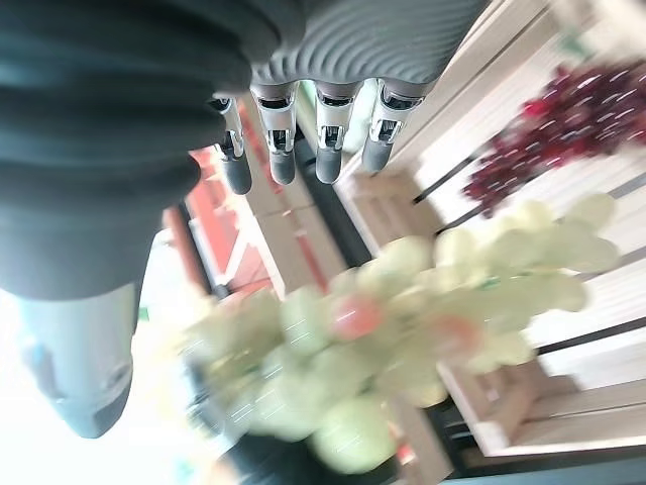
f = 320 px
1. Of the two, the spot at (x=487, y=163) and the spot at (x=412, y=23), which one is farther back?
The more distant is the spot at (x=487, y=163).
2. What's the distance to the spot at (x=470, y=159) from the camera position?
It's 48.1 centimeters away.
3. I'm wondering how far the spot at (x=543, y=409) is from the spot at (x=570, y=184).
It's about 29.3 centimeters.
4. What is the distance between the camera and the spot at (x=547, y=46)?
Roughly 39.5 centimeters.
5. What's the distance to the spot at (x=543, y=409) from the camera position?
The camera is 42.5 centimeters from the spot at (x=543, y=409).
